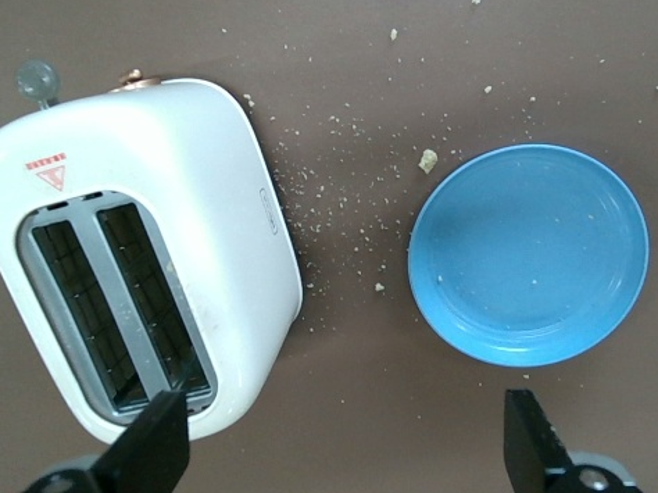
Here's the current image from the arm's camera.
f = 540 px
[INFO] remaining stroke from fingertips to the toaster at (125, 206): 15.3 centimetres.
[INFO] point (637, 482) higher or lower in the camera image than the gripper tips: Lower.
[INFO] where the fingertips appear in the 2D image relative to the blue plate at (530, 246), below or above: Below.
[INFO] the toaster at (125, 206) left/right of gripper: Left.
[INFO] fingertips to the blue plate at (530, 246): 32.7 centimetres.
